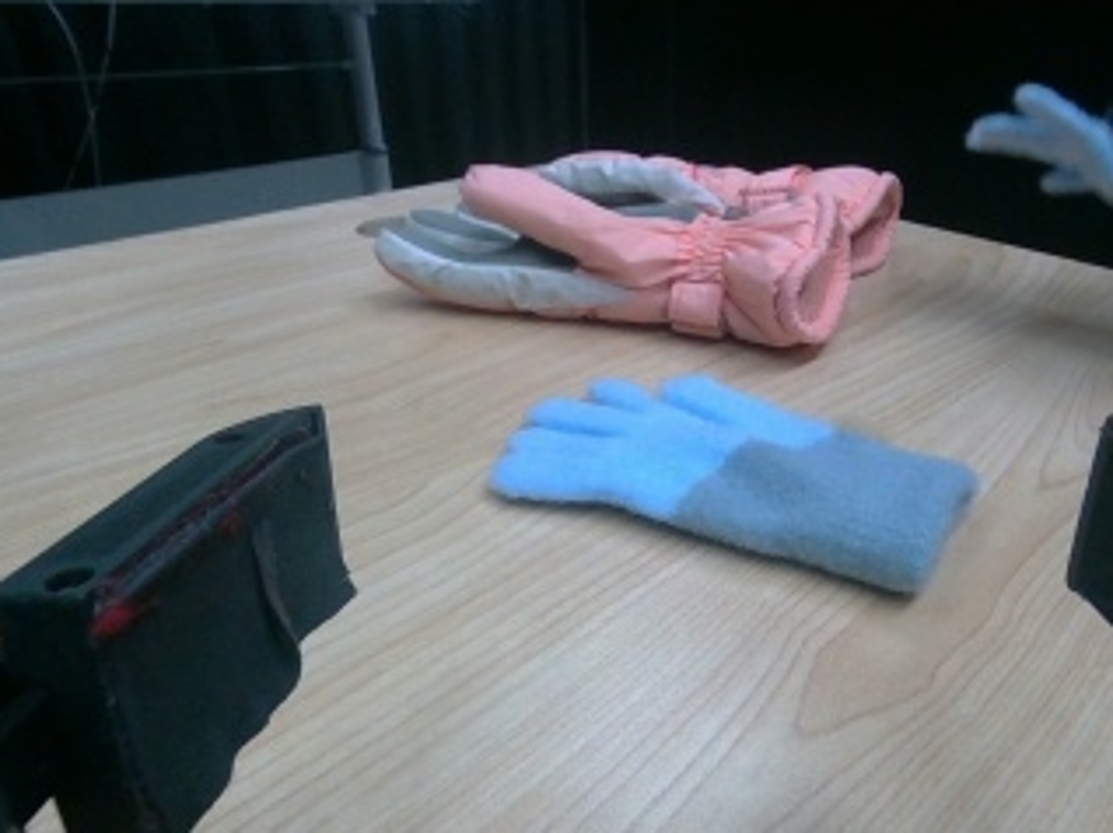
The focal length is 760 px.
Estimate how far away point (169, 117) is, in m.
1.813
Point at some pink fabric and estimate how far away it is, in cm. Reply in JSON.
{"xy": [743, 278], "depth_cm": 29.5}
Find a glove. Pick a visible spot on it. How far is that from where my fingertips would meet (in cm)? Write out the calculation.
Where the fingertips would meet: pixel (698, 464), depth ~ 11.4 cm
Glove: pixel (743, 474), depth ~ 21.4 cm
Forward = object depth - fingertip depth = 21.4 - 11.4 = 10.0 cm
Right of the fingertips ~ 2.1 cm
Down from the fingertips ~ 0.9 cm
Straight-line distance = sqrt(forward**2 + right**2 + down**2) = sqrt(10.0**2 + 2.1**2 + 0.9**2) = 10.3 cm
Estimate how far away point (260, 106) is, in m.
1.892
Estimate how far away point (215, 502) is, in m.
0.069
